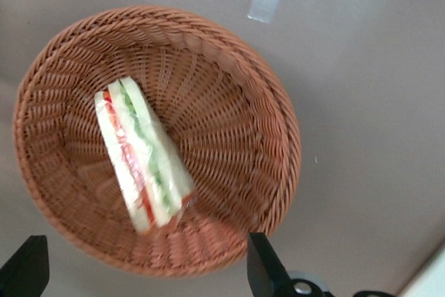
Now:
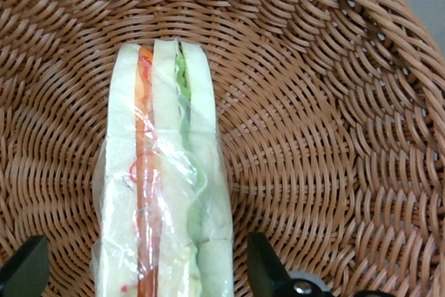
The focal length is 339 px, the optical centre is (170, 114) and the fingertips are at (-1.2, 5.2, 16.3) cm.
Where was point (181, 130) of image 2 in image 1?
[135, 129]
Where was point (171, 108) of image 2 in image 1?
[128, 120]
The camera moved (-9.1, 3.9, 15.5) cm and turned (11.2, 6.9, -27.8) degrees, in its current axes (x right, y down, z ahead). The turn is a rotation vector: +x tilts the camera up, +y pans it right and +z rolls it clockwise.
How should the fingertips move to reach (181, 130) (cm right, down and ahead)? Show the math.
Same point in image 1: (135, 129)
Lens distortion: small
With the camera's turn undone = (135, 129) rotated by (-11.2, -6.9, 27.8) degrees = (74, 166)
Shift in x = 74 - 181 = -107 px
Pixels from centre = 74 - 170 = -96 px
Depth = (focal length * move right - pixels from centre * move ahead) / shift = (339 * (-9.1) - (-96) * 15.5) / (-107) = (-3084.9 - (-1488)) / (-107) = -1596.9 / (-107) = 14.9 cm
Right of the camera = (x - centre x) * depth / focal length = (181 - 170) * 14.9 / 339 = 0.5 cm
Down from the camera = (y - centre y) * depth / focal length = (130 - 114) * 14.9 / 339 = 0.7 cm
From the fingertips = (right, down, depth) - fingertips = (0.5, 0.7, 14.9) - (-1.2, 5.2, 16.3) = (1.7, -4.5, -1.4) cm
Between the fingers? no
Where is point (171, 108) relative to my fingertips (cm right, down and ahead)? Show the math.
Same point in image 1: (128, 120)
Lens distortion: small
With the camera's turn undone = (128, 120) rotated by (-11.2, -6.9, 27.8) degrees = (72, 154)
Shift in x = 72 - 171 = -99 px
Pixels from centre = 72 - 170 = -98 px
Depth = (focal length * move right - pixels from centre * move ahead) / shift = (339 * (-9.1) - (-98) * 15.5) / (-99) = (-3084.9 - (-1519)) / (-99) = -1565.9 / (-99) = 15.8 cm
Right of the camera = (x - centre x) * depth / focal length = (171 - 170) * 15.8 / 339 = 0.0 cm
Down from the camera = (y - centre y) * depth / focal length = (108 - 114) * 15.8 / 339 = -0.3 cm
From the fingertips = (right, down, depth) - fingertips = (0.0, -0.3, 15.8) - (-1.2, 5.2, 16.3) = (1.2, -5.5, -0.5) cm
Between the fingers? no
